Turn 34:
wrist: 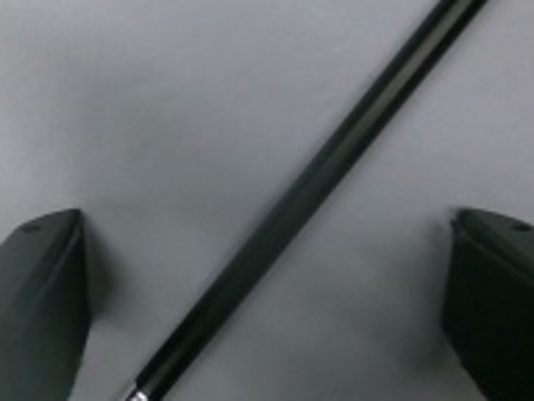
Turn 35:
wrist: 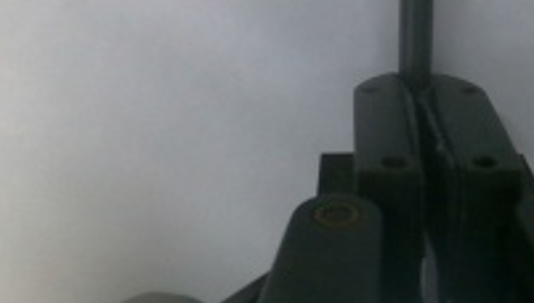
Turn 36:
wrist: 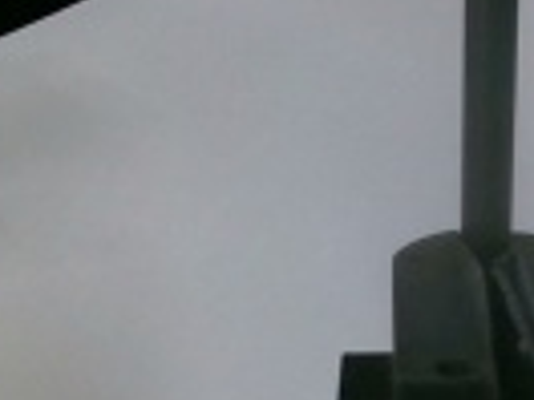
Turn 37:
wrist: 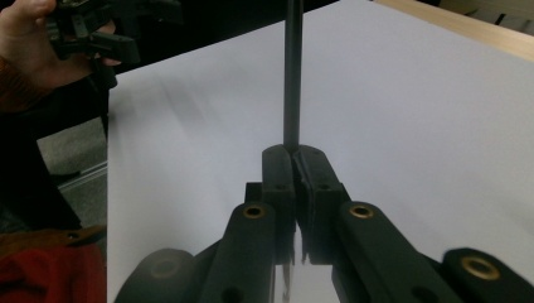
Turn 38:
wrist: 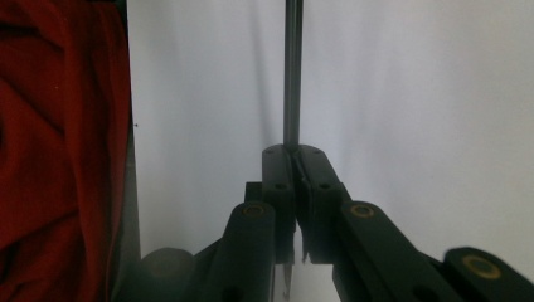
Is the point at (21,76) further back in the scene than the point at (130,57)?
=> yes
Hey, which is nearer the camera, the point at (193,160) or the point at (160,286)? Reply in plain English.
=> Looks like the point at (160,286).
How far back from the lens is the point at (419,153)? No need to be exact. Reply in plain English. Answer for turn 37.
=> 10 inches.
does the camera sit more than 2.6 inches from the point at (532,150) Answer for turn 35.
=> yes
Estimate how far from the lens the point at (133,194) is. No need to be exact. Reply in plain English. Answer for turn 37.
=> 11 inches, roughly.
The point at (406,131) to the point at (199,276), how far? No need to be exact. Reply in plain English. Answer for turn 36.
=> It's about 4 inches.
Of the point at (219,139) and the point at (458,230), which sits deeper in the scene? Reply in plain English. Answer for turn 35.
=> Probably the point at (219,139).
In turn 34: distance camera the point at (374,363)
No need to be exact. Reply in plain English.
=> That's 4 inches.
